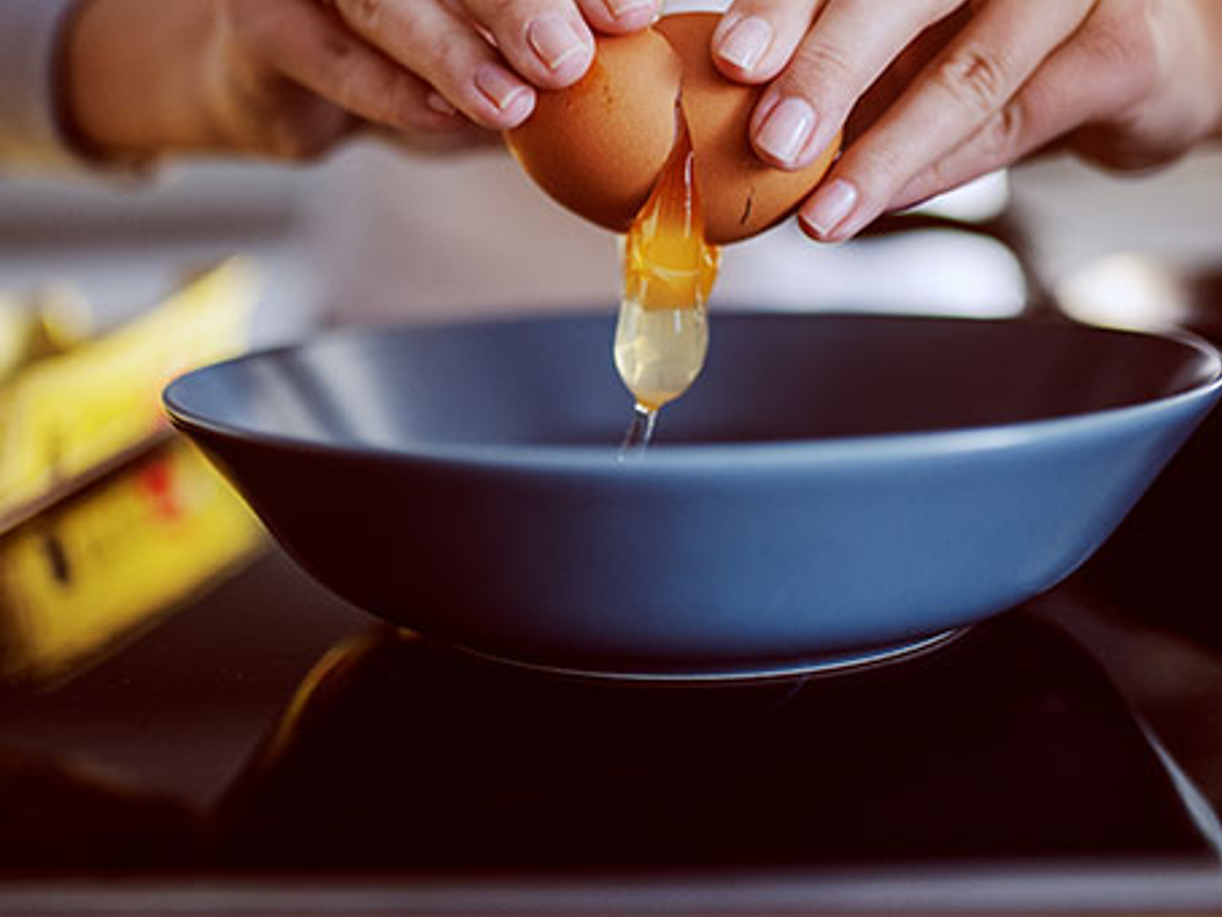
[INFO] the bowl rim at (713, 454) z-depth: 41 cm.
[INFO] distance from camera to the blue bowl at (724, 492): 41 cm.
